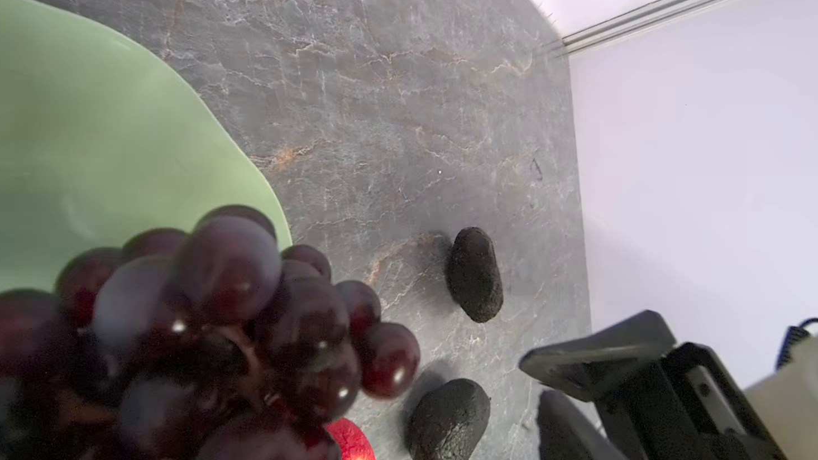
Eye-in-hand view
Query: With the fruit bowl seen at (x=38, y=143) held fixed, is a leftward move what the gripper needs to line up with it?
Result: yes
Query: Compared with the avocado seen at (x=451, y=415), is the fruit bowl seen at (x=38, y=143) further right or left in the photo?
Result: left
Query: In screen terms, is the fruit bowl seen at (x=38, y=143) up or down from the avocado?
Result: up
